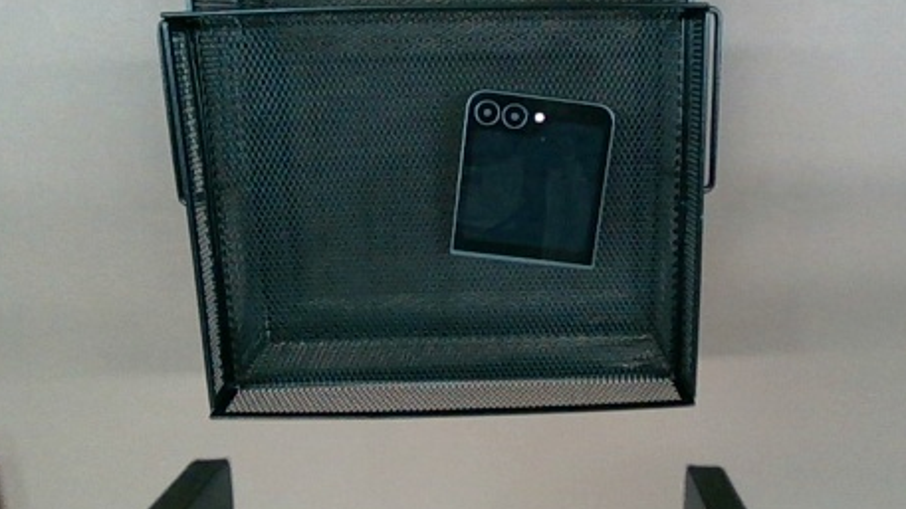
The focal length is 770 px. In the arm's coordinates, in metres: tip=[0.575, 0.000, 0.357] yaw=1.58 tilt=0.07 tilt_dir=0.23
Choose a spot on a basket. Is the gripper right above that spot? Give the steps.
Basket: pixel (324, 123)
Where the gripper would land: (483, 244)
Offset right in the image ≈ -0.101 m
Offset up in the image ≈ 0.053 m
Image right, in the arm's axes = (cos(yaw), sin(yaw)) = (cos(1.58), sin(1.58)) = (-0.009, 1.000)
Image up, in the arm's axes = (-sin(yaw), cos(yaw)) = (-1.000, -0.009)
Move = offset right · image right + offset up · image up = -0.101 · (-0.009, 1.000) + 0.053 · (-1.000, -0.009) = (-0.052, -0.101) m
New position = tip + move = (0.575, 0.000) + (-0.052, -0.101) = (0.523, -0.101) m
Distance to move = √((-0.052)² + (-0.101)²) = 0.114 m
Lined up (within 0.02 m)? 0.114 ≥ 0.02, so no
